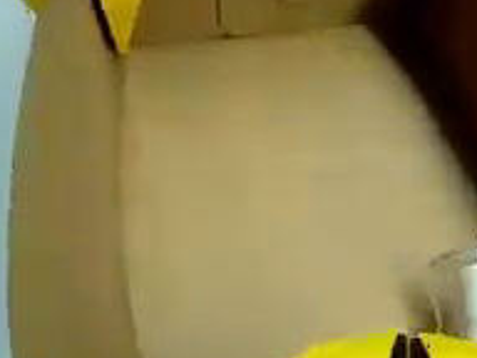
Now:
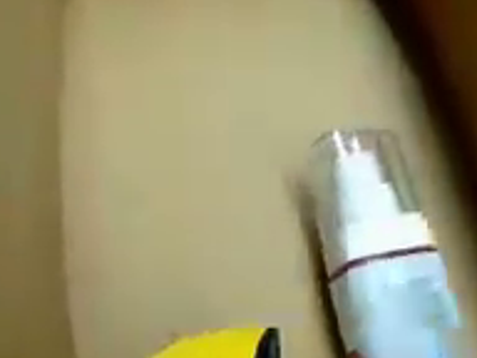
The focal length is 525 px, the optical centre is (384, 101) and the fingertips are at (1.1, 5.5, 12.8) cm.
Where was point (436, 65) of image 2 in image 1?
out of view
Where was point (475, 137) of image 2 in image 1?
out of view
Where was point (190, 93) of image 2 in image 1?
[261, 215]
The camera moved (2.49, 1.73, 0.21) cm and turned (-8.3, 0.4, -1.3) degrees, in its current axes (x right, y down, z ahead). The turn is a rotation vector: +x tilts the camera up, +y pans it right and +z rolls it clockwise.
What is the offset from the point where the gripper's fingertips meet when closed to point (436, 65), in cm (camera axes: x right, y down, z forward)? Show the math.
In image 1: out of view, so can't triangulate
Estimated depth ≈ 21.1 cm
Right of the camera = (x − centre x) × depth ÷ focal length = (436 − 384) × 21.1 ÷ 525 = 2.1 cm
Down from the camera = (y − centre y) × depth ÷ focal length = (65 − 101) × 21.1 ÷ 525 = -1.4 cm
From the fingertips = (right, down, depth) − fingertips = (2.1, -1.4, 21.1) − (1.1, 5.5, 12.8) = (1.0, -6.9, 8.3) cm
Between the fingers? no
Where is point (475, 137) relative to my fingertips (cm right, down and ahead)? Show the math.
In image 1: out of view, so can't triangulate
Estimated depth ≈ 18.9 cm
Right of the camera = (x − centre x) × depth ÷ focal length = (475 − 384) × 18.9 ÷ 525 = 3.3 cm
Down from the camera = (y − centre y) × depth ÷ focal length = (137 − 101) × 18.9 ÷ 525 = 1.3 cm
From the fingertips = (right, down, depth) − fingertips = (3.3, 1.3, 18.9) − (1.1, 5.5, 12.8) = (2.2, -4.2, 6.1) cm
Between the fingers? no
